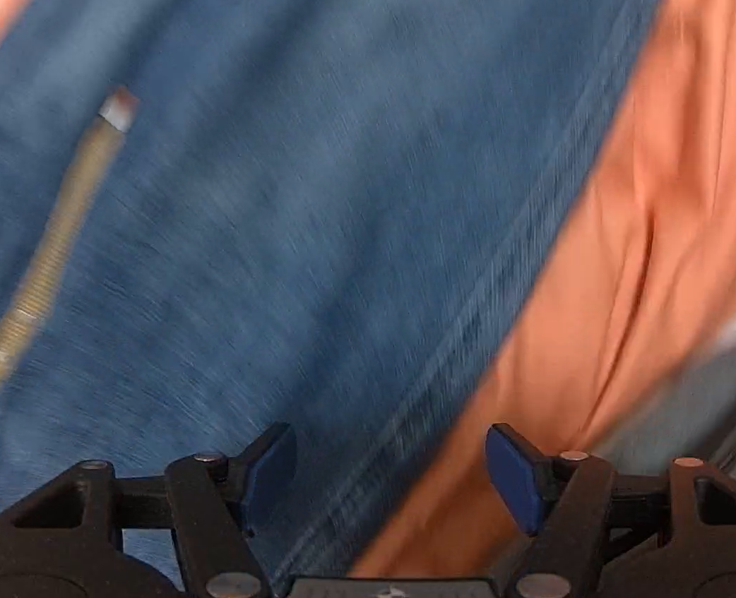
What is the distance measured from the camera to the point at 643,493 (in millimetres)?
83

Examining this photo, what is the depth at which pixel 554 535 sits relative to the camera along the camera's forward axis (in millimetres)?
71

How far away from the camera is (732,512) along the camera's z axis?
72mm

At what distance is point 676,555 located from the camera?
5.9 cm

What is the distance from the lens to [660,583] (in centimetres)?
5.4

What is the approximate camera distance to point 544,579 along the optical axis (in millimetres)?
61

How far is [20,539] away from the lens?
62 millimetres

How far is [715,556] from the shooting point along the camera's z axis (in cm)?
5.7

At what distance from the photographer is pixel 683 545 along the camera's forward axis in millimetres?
61
